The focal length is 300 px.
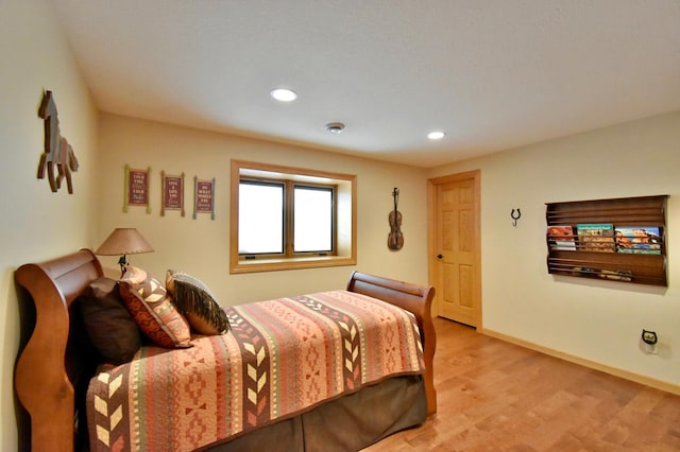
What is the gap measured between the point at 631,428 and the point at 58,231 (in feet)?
12.0

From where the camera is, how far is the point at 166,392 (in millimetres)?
1268

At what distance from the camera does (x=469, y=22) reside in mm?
1431

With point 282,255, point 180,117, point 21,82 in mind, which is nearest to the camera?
point 21,82

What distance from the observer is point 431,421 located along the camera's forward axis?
2.05 meters

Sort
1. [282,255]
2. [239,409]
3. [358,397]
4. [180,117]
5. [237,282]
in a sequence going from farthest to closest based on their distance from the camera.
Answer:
[282,255], [237,282], [180,117], [358,397], [239,409]

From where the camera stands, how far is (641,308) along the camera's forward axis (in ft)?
8.64

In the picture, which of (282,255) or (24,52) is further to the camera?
(282,255)

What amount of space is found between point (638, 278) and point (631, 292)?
0.47 feet

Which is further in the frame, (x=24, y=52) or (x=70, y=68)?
(x=70, y=68)

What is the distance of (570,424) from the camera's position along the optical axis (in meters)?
2.02

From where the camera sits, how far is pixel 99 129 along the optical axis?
250cm

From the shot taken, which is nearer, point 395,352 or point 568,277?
point 395,352

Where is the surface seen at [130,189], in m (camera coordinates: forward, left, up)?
(2.61, 1.83, 0.32)

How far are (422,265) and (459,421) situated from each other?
104 inches

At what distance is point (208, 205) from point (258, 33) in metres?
1.85

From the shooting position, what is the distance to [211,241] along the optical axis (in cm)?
297

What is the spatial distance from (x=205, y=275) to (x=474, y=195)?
3.40m

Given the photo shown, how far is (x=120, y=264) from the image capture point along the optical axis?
2.45m

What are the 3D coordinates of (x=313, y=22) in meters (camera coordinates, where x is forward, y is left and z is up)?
(1.44, 0.13, 0.98)

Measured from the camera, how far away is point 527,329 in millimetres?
3412

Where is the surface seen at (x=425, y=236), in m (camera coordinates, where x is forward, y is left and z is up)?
(4.59, -1.31, -0.15)

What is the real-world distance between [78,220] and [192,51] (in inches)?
49.9
